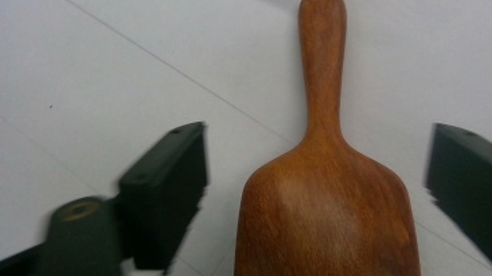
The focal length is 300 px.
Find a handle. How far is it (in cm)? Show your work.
Location: (323, 10)
Opposite edges: (302, 64), (342, 64)
Size in the image = 342 - 302 = 40 px
True size ~ 2.3 cm
Depth = focal length * true size / size in the image = 300 * 2.3 / 40 = 17.2 cm
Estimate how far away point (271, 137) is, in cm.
18.4
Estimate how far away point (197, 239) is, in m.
0.17
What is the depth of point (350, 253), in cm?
12.5
